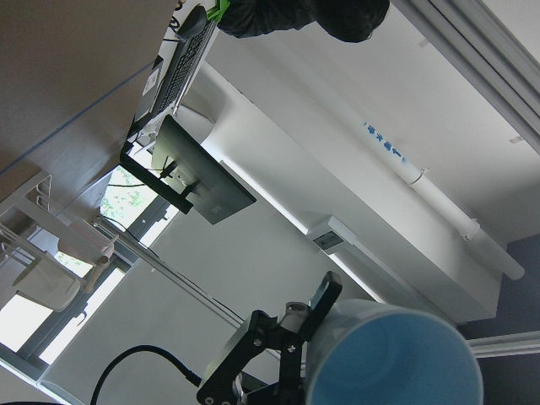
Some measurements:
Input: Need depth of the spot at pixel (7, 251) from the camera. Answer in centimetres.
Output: Close to 72.6 centimetres.
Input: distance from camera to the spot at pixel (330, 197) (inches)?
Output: Its depth is about 103.7 inches.
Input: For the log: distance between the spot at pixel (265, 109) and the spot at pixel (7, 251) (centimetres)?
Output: They're about 184.2 centimetres apart.
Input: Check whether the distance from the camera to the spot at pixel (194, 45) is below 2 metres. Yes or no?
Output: Yes.
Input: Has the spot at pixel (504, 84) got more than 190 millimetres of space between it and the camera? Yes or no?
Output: Yes.
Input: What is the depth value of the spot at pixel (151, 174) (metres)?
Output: 1.200 metres or so.
